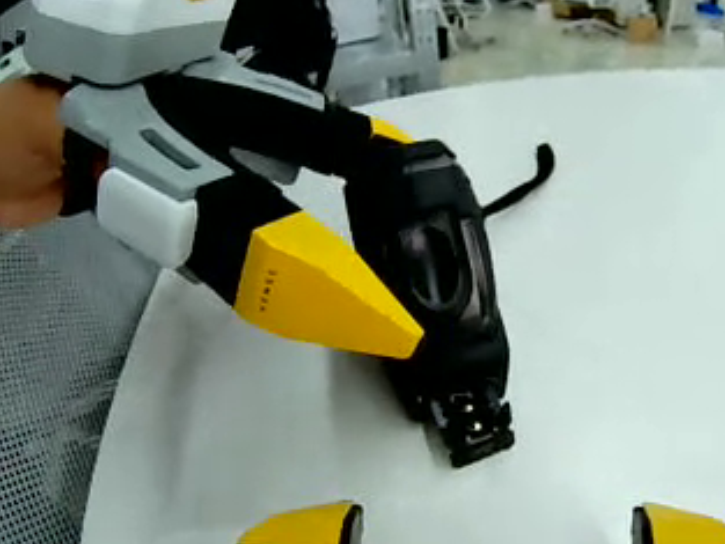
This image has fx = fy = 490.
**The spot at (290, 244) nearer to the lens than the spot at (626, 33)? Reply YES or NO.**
YES

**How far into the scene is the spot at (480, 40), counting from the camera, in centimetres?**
From the look of it, the spot at (480, 40) is 370 cm from the camera.

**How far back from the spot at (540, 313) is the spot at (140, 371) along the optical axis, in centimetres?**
The depth gap between the spot at (540, 313) and the farther spot at (140, 371) is 4 cm.

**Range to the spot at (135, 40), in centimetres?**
In camera coordinates, the spot at (135, 40) has a depth of 13 cm.

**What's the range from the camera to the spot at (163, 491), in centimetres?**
In camera coordinates, the spot at (163, 491) has a depth of 18 cm.

